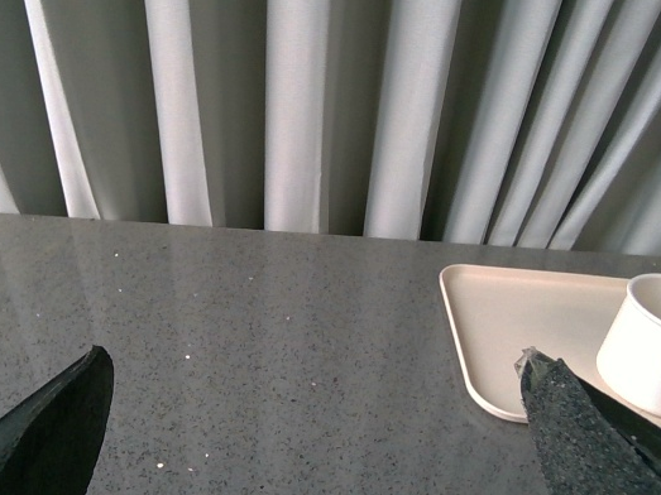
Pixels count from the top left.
Q1. lateral delta fingertips to the mug
A1. Approximately 27.2 centimetres to the right.

Q2. The mug is how far from the camera?
A2. The depth is 38.0 centimetres.

